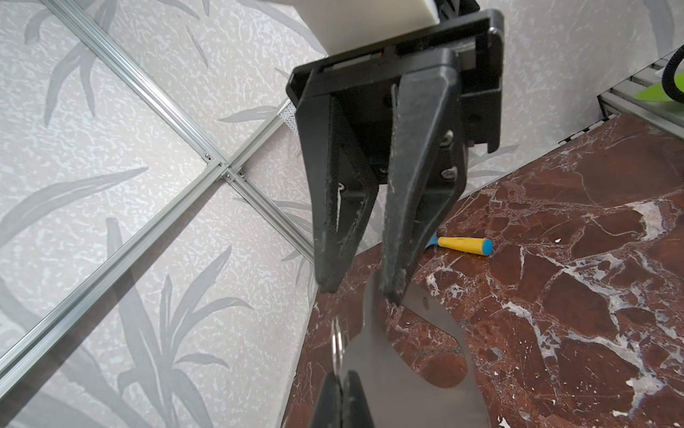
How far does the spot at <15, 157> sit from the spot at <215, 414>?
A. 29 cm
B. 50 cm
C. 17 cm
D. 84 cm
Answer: B. 50 cm
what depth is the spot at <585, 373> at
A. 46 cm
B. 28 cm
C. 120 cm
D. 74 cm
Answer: B. 28 cm
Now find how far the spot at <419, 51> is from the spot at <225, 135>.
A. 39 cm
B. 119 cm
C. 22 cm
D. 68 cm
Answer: D. 68 cm
